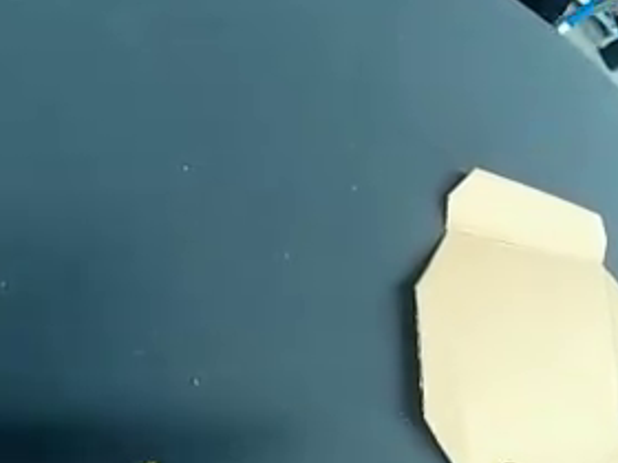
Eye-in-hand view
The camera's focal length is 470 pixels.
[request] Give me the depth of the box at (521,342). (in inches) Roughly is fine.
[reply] 10 in.
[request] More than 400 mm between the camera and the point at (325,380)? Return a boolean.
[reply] false
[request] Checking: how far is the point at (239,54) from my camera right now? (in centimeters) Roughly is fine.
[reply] Close to 22 cm.
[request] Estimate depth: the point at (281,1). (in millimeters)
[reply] Depth: 247 mm.
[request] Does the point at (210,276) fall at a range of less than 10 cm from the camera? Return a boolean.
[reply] false
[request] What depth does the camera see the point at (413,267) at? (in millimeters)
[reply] Looks like 234 mm.
